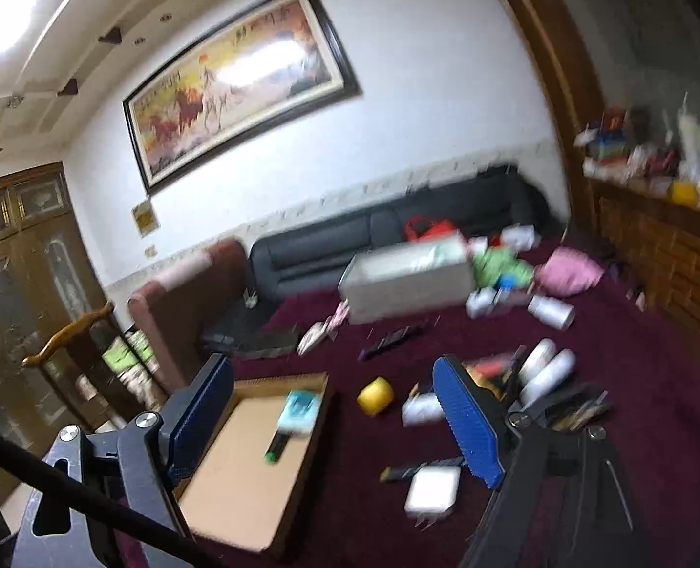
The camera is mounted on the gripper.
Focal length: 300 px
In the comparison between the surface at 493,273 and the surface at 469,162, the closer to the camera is the surface at 493,273.
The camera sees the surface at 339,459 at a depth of 0.33 m.
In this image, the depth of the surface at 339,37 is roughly 1.37 m.
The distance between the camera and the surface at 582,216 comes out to 1.28 m.
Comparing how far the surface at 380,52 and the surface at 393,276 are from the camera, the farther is the surface at 380,52.
